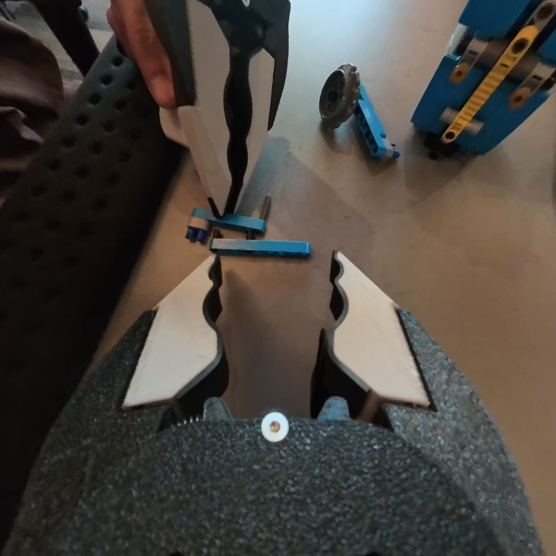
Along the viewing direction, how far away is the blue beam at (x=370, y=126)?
Around 17.7 centimetres.

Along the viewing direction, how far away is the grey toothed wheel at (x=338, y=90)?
Around 17.5 centimetres.

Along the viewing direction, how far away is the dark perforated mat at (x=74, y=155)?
Around 17.2 centimetres.

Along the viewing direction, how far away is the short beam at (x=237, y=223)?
Around 16.7 centimetres.

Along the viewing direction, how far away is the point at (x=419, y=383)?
Around 6.4 centimetres.

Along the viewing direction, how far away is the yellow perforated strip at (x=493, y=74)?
Around 12.2 centimetres.

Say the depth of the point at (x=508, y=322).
The camera is 14.8 centimetres from the point at (x=508, y=322).

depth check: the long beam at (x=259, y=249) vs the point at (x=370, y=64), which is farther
The point at (x=370, y=64), by depth.

